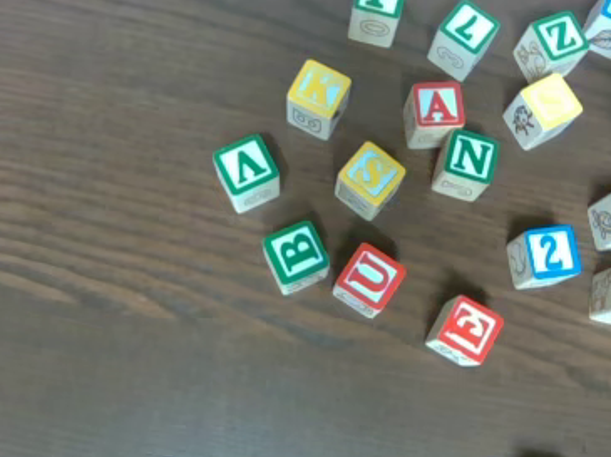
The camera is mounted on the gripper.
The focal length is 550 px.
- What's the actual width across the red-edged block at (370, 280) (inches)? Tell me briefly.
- The red-edged block at (370, 280) measures 1.2 inches across.
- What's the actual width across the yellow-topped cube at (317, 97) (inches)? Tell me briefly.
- The yellow-topped cube at (317, 97) measures 1.3 inches across.
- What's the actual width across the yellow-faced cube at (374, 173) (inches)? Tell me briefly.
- The yellow-faced cube at (374, 173) measures 1.3 inches across.
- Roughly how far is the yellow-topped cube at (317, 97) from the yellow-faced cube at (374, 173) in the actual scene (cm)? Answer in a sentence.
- The distance separating the yellow-topped cube at (317, 97) and the yellow-faced cube at (374, 173) is roughly 5.7 centimetres.
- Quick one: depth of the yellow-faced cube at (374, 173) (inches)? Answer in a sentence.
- Seen from the camera, the yellow-faced cube at (374, 173) lies at a depth of 12.5 inches.
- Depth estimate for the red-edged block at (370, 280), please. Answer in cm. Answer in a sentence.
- The distance between the lens and the red-edged block at (370, 280) is 30.6 centimetres.
